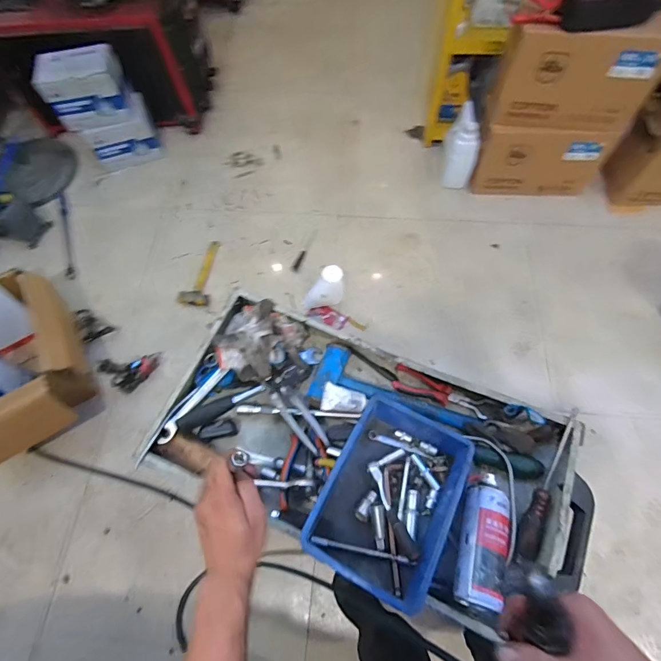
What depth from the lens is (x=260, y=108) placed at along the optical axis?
2058 mm

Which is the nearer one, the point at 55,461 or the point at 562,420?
the point at 562,420

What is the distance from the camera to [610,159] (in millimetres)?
1638

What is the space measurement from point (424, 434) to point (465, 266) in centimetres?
115.9

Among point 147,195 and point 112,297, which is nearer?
point 112,297

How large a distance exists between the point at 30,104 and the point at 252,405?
2.291 metres

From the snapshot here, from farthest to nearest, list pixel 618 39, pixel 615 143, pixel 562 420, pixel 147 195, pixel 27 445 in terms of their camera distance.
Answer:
pixel 147 195 → pixel 615 143 → pixel 27 445 → pixel 618 39 → pixel 562 420

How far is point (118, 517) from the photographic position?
51.99 inches

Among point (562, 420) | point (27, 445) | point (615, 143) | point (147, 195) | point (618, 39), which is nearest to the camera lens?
point (562, 420)

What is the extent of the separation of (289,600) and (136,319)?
1.167 m

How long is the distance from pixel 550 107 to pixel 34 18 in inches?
86.27

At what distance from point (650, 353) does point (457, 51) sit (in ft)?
4.383

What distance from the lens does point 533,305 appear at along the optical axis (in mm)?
1550

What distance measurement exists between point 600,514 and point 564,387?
42.0 centimetres

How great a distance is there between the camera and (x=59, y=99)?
1.663 m

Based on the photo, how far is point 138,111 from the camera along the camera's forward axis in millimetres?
1858

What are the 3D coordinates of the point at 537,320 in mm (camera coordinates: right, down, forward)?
(789, -38, 1524)

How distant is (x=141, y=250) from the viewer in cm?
177.5

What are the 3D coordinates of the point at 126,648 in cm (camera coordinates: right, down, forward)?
(-60.4, 93.8, 117.9)

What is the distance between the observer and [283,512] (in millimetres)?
637

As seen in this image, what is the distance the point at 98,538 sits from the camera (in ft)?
4.223

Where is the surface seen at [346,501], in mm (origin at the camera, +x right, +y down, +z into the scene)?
(24, 266, 620)
